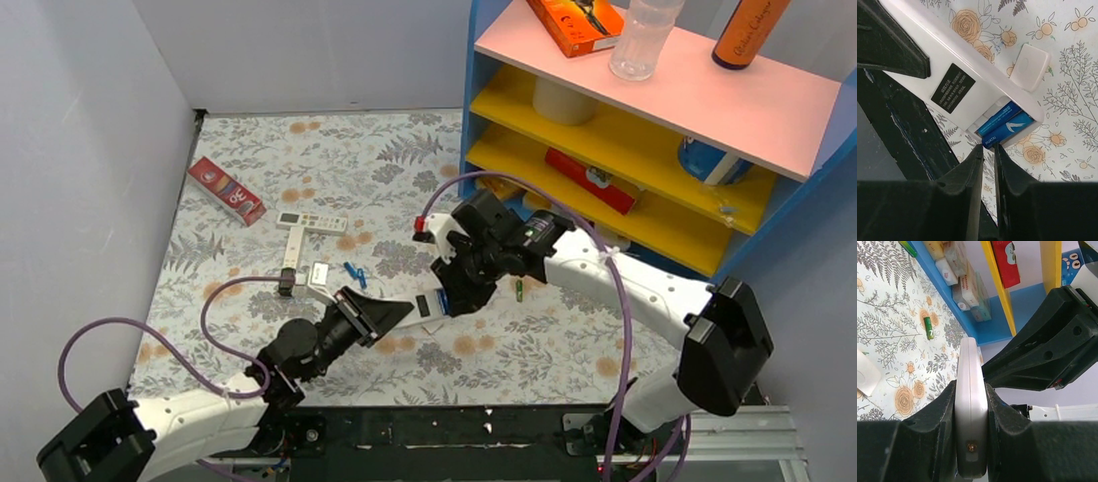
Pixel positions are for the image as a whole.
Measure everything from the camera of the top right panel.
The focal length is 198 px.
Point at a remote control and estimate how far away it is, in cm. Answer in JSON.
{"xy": [975, 65], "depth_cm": 11.1}
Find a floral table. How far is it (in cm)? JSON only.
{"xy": [1091, 75], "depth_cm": 21.9}
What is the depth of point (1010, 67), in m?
0.243
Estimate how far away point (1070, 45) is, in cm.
21.6
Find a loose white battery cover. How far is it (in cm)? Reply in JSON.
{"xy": [1029, 66], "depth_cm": 23.2}
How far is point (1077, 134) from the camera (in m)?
0.244
